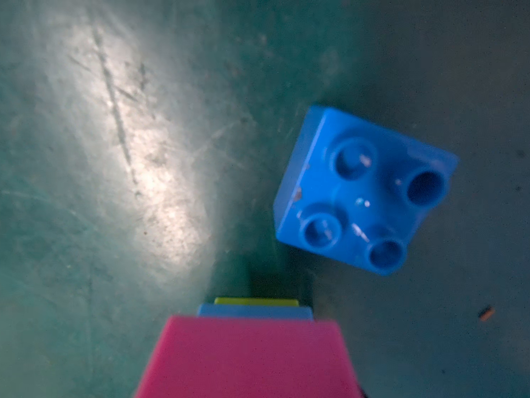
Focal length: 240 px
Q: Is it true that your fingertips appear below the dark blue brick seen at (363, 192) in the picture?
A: yes
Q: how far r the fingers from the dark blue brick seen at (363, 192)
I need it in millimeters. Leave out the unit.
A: 72
